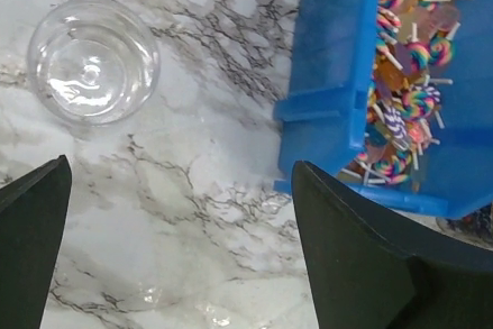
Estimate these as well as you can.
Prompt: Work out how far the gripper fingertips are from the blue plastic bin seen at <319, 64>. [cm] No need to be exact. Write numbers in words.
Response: Twenty centimetres.

